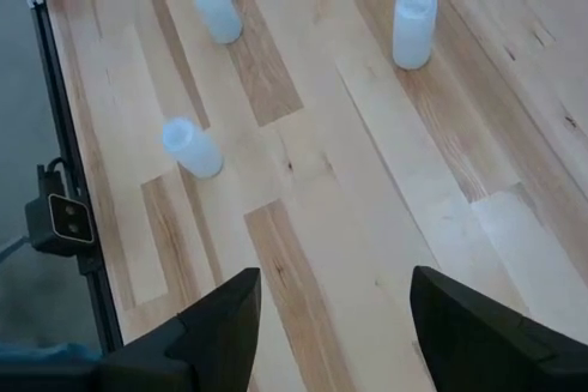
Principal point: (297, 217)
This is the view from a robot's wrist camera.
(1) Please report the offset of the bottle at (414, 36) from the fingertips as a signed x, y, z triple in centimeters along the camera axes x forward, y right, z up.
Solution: [20.2, 8.2, 16.6]
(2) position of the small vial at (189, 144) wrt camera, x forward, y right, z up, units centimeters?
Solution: [31.3, -8.9, 6.0]
